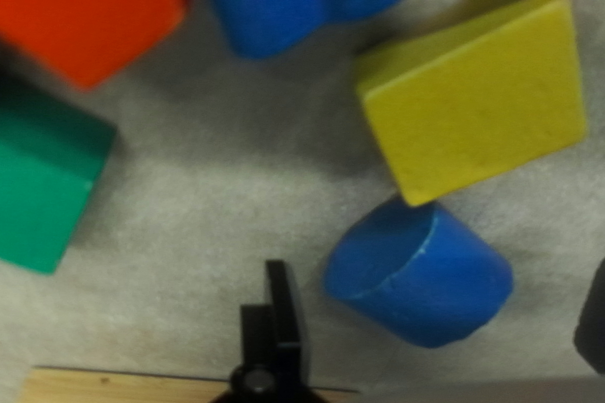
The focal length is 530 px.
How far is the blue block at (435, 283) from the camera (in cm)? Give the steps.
Real span ≈ 5.0 cm
Endpoints: (352, 228), (489, 319)
Span in pixels = √((489 − 352)² + (319 − 228)²) = 164 px
Distance from the camera = focal length × real span ÷ span in pixels = 530 × 5.0 ÷ 164 = 16.2 cm
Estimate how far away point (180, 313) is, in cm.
21.2
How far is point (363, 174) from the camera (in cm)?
15.9
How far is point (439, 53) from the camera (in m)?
0.104
